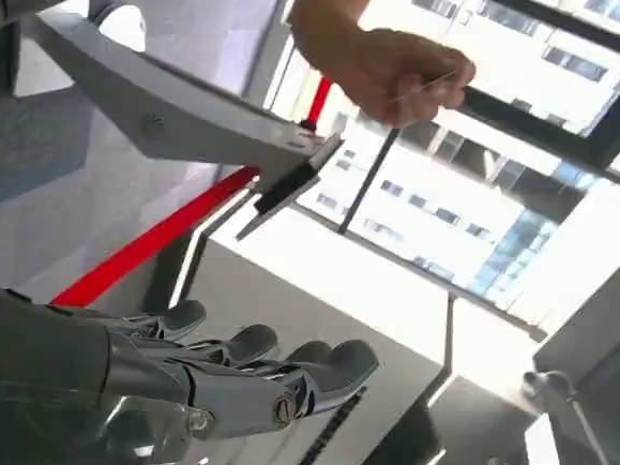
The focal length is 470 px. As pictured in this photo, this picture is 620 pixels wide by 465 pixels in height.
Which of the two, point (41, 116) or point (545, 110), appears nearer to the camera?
point (41, 116)

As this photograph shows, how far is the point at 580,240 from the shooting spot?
341.7 centimetres

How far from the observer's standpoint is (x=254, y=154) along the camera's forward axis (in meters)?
1.27

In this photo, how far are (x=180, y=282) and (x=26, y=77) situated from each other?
7.404ft

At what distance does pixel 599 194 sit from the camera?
3.29 m

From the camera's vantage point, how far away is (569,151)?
3.06 m

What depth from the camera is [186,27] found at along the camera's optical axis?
2210mm

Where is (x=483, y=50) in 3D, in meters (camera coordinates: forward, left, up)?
(3.062, -1.094, 1.161)

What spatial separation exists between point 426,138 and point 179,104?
2567mm

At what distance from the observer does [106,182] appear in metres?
2.18

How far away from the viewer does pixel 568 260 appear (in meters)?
3.49

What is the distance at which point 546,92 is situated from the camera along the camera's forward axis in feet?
9.97

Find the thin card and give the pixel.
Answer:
(425, 86)

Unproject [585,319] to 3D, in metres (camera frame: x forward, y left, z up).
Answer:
(3.076, -1.697, -0.542)

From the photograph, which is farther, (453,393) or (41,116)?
(453,393)

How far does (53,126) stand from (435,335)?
2.62m

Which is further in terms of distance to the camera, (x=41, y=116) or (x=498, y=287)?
(x=498, y=287)

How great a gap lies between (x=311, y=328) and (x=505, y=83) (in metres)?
2.04
